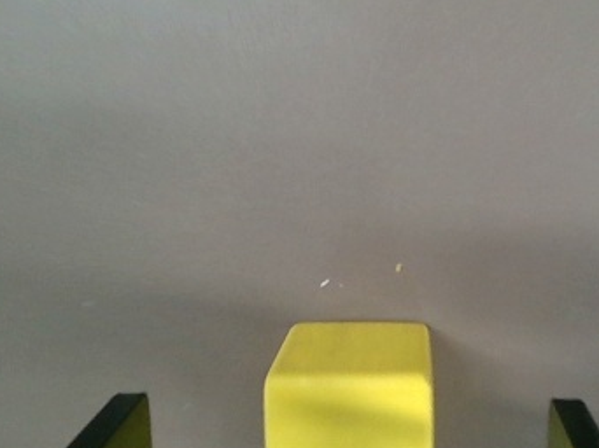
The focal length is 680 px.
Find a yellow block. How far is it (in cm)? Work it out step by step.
Location: (351, 427)
Edge pixels: (263, 428), (433, 428)
Size in the image = 433 - 263 = 170 px
True size ≈ 5.1 cm
Depth = focal length × true size / size in the image = 680 × 5.1 / 170 = 20.4 cm
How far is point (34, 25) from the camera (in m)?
0.24
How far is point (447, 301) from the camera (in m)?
0.24
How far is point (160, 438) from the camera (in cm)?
25.4
